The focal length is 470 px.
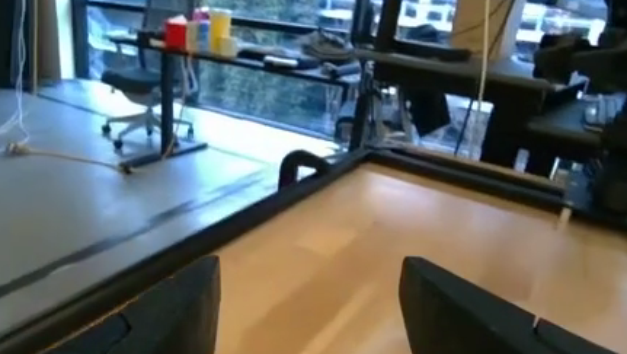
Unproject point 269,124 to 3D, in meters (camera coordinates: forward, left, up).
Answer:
(3.720, 0.350, 0.410)

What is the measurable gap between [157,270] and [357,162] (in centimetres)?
44.4

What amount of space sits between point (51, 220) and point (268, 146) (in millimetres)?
1651

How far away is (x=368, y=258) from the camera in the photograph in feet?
1.680

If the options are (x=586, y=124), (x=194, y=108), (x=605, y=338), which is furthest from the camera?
(x=194, y=108)

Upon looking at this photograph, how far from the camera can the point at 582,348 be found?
67 millimetres

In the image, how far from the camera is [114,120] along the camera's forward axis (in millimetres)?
2994

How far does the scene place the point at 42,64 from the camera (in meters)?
3.686

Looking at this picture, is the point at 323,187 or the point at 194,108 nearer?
the point at 323,187

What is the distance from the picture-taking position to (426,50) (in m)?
1.151

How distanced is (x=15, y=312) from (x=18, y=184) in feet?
3.479

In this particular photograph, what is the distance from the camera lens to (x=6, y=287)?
149.1 centimetres

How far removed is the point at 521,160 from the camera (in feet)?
3.360

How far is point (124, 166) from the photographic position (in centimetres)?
257.4

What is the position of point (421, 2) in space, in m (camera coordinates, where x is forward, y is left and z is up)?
(3.110, -0.677, 1.110)

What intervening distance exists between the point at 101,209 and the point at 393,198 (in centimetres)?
181.2

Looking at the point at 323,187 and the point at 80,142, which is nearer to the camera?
the point at 323,187

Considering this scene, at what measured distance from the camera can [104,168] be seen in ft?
8.397

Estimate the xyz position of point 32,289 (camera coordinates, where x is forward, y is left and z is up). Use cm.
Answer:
(151.3, 96.2, -38.4)

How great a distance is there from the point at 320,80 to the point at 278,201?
1.427 m

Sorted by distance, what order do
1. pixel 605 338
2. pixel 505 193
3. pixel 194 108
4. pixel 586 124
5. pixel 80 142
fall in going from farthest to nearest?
pixel 194 108 > pixel 80 142 > pixel 586 124 > pixel 505 193 > pixel 605 338

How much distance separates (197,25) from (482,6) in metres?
1.428

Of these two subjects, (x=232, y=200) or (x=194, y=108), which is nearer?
(x=232, y=200)
